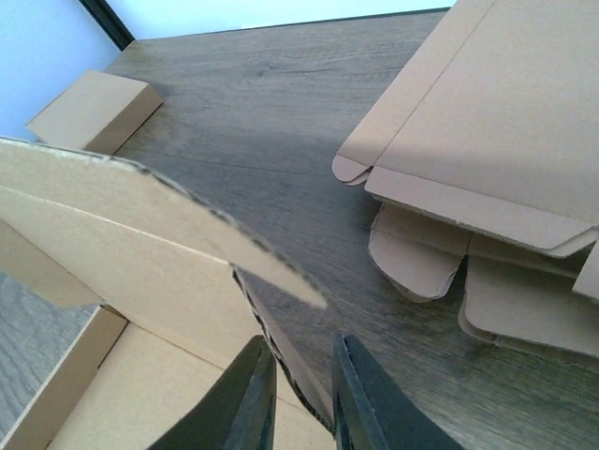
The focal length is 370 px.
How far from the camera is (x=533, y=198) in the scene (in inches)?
7.50

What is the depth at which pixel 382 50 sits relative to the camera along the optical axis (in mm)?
367

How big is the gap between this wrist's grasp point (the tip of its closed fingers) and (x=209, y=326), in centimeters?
7.9

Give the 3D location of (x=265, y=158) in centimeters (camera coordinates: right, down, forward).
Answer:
(-3.0, -6.2, 34.3)

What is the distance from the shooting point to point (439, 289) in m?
0.184

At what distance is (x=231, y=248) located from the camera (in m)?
0.086

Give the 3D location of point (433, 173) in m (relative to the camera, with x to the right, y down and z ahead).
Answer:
(0.085, -0.032, 0.228)

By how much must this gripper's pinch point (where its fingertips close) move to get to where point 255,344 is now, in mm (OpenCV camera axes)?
(-11, -7, -10)

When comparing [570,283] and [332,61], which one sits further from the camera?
[332,61]

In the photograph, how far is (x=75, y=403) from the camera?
0.263 meters

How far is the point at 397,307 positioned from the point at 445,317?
2.8cm

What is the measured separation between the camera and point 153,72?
0.558 metres

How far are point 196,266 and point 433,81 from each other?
0.247 meters

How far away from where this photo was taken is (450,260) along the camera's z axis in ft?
0.691

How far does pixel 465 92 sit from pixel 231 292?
232 millimetres

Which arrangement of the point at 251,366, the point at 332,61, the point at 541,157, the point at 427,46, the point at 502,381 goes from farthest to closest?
the point at 332,61
the point at 427,46
the point at 541,157
the point at 502,381
the point at 251,366

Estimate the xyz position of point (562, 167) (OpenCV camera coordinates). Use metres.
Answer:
(0.142, -0.031, 0.194)

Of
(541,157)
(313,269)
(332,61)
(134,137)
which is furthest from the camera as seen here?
(134,137)

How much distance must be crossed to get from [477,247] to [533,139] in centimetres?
7.1

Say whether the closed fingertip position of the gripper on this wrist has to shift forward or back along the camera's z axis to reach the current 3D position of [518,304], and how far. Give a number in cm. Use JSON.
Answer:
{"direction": "forward", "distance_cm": 7.8}

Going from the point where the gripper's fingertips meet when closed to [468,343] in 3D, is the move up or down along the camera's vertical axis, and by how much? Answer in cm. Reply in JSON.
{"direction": "down", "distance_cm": 2.9}

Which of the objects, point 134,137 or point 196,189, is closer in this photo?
point 196,189

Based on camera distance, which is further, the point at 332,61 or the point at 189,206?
the point at 332,61

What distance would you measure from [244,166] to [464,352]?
0.242 meters

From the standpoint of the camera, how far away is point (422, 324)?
0.209 metres

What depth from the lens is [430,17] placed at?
36.6cm

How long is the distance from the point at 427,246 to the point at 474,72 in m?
0.140
